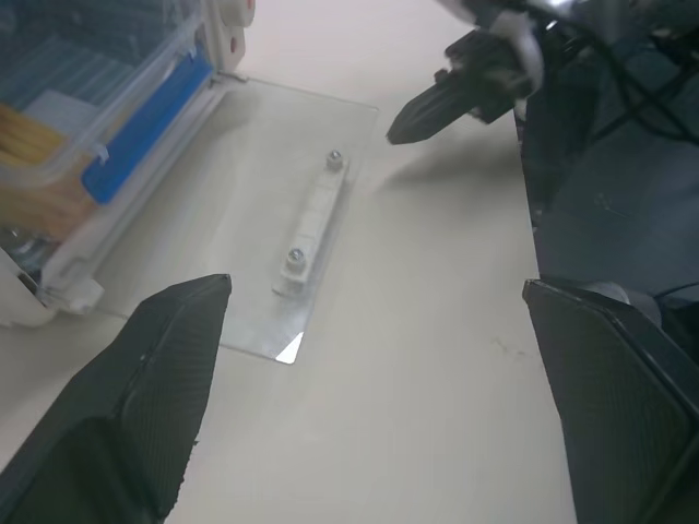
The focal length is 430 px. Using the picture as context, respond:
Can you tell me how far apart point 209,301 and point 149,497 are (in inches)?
1.42

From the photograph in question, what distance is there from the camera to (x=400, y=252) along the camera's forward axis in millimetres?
300

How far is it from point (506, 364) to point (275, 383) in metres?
0.136

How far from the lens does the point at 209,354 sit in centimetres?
8.7

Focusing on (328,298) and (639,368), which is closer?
(639,368)

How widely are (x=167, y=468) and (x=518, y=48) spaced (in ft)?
1.016

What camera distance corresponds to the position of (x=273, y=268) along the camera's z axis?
284 mm

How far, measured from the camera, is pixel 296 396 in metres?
0.239

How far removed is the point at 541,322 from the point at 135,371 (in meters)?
0.081

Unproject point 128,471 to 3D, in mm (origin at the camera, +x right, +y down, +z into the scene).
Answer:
(-31, 29, 60)

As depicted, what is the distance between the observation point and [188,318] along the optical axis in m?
0.075

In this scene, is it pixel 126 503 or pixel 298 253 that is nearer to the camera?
pixel 126 503

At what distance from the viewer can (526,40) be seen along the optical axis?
27.8 centimetres

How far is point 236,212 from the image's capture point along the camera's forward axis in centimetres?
30.5

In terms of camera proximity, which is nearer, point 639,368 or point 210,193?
point 639,368

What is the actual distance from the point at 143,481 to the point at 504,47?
315 millimetres

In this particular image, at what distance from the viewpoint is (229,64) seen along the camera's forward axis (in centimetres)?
33.6

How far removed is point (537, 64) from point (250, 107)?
8.77 inches

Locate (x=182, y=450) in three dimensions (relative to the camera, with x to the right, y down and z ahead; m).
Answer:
(-0.029, 0.033, 0.075)

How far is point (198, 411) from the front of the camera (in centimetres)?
8.1

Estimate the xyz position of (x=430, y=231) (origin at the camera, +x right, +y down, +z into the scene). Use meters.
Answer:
(0.059, -0.023, 0.312)
